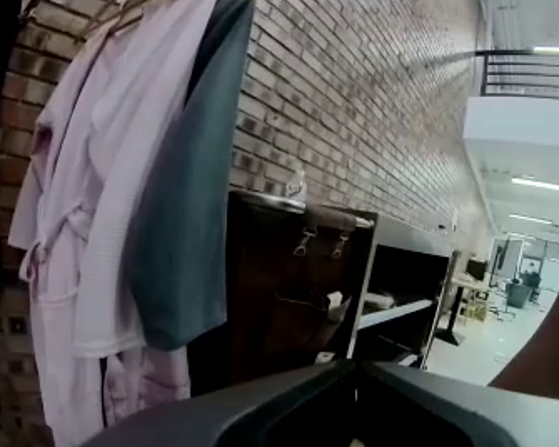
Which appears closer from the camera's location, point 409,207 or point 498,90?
point 409,207

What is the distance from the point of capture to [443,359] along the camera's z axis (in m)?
2.110

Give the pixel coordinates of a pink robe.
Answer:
(95,234)

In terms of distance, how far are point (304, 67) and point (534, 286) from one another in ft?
19.322

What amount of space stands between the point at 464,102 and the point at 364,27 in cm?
225.5

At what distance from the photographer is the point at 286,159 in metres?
0.972

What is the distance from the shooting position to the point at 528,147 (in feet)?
6.388

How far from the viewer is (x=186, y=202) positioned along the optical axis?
31.5cm

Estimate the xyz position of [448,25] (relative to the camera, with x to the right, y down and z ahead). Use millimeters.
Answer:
(1501, -2043, 1782)

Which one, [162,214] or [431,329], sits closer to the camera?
[162,214]

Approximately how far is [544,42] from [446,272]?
4.637 m

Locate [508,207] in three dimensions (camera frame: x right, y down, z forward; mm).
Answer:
(4673, -430, 3849)

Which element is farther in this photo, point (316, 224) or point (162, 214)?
point (316, 224)

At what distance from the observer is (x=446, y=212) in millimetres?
2512

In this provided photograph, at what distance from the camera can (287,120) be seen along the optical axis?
37.03 inches

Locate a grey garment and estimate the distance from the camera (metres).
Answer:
(182,202), 0.310 metres

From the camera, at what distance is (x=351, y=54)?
107.6 cm

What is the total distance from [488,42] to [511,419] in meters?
4.847

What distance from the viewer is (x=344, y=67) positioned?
1.067 meters
